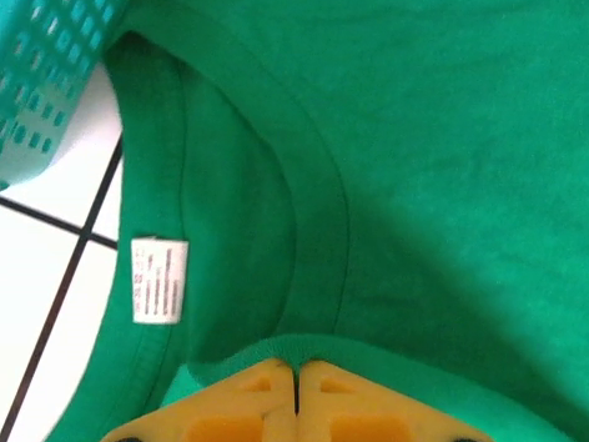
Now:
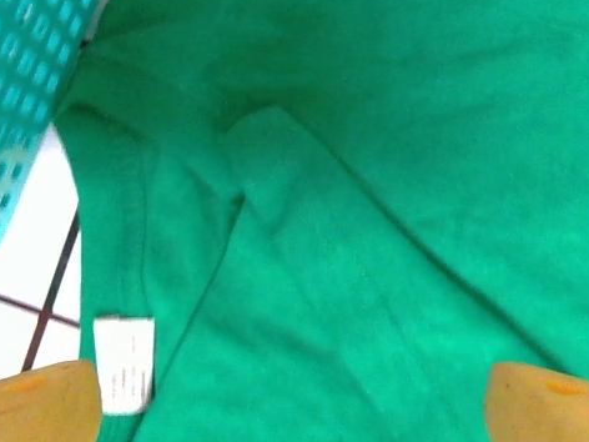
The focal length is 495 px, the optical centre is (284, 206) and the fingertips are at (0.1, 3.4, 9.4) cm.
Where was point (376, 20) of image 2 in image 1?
out of view
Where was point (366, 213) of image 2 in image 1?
[389, 150]
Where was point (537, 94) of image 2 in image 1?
[553, 46]
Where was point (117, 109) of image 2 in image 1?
[165, 38]
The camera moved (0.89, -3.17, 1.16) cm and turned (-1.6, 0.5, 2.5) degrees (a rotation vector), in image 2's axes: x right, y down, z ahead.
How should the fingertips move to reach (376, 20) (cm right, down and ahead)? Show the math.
In image 1: out of view, so can't triangulate
Depth by eye ≈ 18.2 cm
Right of the camera = (x - centre x) × depth / focal length = (376 - 284) × 18.2 / 495 = 3.4 cm
Down from the camera = (y - centre y) × depth / focal length = (20 - 206) × 18.2 / 495 = -6.8 cm
From the fingertips = (right, down, depth) - fingertips = (3.4, -6.8, 18.2) - (0.1, 3.4, 9.4) = (3.3, -10.2, 8.8) cm
If I closed now, would that point be between the fingertips? no
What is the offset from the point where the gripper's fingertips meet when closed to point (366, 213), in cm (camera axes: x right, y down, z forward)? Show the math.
In image 1: (389, 150)
Lens distortion: small
Without the rotation = (389, 150) rotated by (1.6, -0.5, -2.5) degrees = (382, 132)
Parallax in y = 132 - 213 = -81 px
Pixels from centre = 132 - 206 = -74 px
Depth = (focal length × move down - pixels from centre × move ahead) / parallax = (495 × (-3.17) - (-74) × 1.16) / (-81) = (-1569.15 - (-85.84)) / (-81) = -1483.31 / (-81) = 18.3 cm
Right of the camera = (x - centre x) × depth / focal length = (366 - 284) × 18.3 / 495 = 3.0 cm
Down from the camera = (y - centre y) × depth / focal length = (213 - 206) × 18.3 / 495 = 0.3 cm
From the fingertips = (right, down, depth) - fingertips = (3.0, 0.3, 18.3) - (0.1, 3.4, 9.4) = (2.9, -3.1, 8.9) cm
If I closed now, would that point be between the fingertips? no
